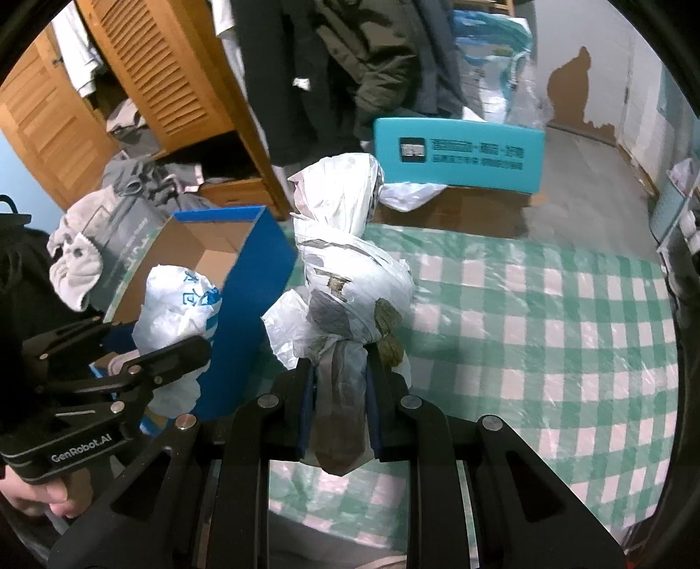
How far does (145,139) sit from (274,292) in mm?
1074

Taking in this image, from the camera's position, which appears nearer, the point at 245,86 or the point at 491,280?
the point at 491,280

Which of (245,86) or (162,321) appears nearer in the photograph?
(162,321)

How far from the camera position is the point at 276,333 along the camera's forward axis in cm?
12.2

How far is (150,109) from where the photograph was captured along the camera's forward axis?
0.617m

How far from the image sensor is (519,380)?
0.246m

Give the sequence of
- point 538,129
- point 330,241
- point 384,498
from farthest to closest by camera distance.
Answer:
point 538,129 > point 384,498 > point 330,241

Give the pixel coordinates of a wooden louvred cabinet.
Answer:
(153,79)

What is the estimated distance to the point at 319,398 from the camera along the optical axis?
98mm

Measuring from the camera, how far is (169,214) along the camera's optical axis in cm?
85.5

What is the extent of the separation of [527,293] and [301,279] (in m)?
0.315

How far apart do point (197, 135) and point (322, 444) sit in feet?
3.117

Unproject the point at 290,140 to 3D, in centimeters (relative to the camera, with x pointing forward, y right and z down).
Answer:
(56.2, -11.2, -33.4)

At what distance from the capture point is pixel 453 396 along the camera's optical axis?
26.0 centimetres

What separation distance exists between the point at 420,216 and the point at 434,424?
1.944 ft

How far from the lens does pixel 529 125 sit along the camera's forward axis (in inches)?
14.57

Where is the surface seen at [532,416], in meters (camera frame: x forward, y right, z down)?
(0.219, 0.218, 0.150)

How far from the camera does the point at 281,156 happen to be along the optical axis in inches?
23.18
